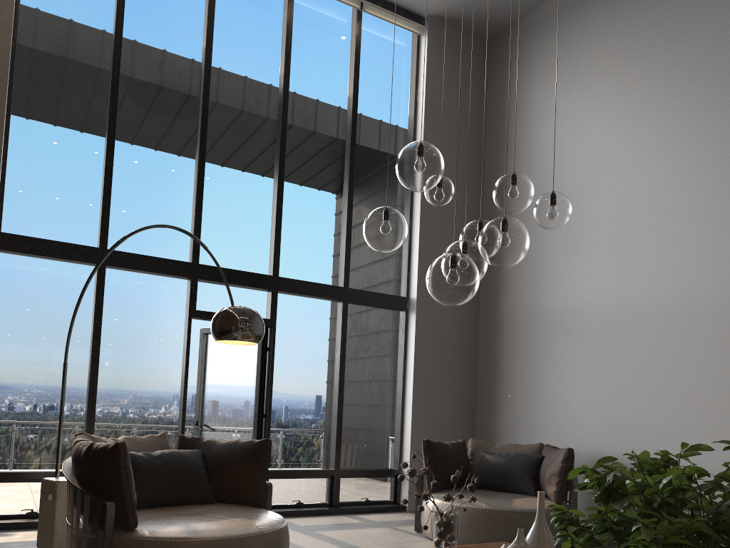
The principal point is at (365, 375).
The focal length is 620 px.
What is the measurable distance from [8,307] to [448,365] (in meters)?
4.65

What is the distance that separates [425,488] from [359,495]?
49.0 inches

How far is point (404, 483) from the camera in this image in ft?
23.9

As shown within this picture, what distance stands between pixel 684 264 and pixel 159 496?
474 centimetres

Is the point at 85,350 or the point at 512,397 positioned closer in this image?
the point at 85,350

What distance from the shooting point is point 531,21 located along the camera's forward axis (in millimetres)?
7382

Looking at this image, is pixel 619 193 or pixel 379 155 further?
pixel 379 155

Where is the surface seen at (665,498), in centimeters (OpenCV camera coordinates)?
(26, 11, 54)

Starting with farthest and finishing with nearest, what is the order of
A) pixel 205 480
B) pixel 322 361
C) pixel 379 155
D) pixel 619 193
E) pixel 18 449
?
pixel 379 155
pixel 322 361
pixel 619 193
pixel 18 449
pixel 205 480

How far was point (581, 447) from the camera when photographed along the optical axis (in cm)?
632

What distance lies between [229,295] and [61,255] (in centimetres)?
270

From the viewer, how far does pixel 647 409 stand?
18.7ft

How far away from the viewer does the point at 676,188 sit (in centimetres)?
561

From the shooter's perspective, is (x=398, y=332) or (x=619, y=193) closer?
(x=619, y=193)

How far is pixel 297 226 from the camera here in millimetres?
6900

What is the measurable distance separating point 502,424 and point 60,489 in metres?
4.75

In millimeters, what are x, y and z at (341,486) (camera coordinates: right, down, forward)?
(-270, 1250, 7057)

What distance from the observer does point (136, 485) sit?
408cm

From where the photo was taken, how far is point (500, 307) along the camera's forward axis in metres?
7.49

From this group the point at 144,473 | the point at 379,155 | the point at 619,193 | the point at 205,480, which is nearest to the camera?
the point at 144,473

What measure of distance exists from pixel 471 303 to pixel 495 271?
0.48 m

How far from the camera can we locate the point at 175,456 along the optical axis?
437 centimetres

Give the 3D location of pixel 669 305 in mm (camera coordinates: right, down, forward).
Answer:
(2724, -632, 5590)
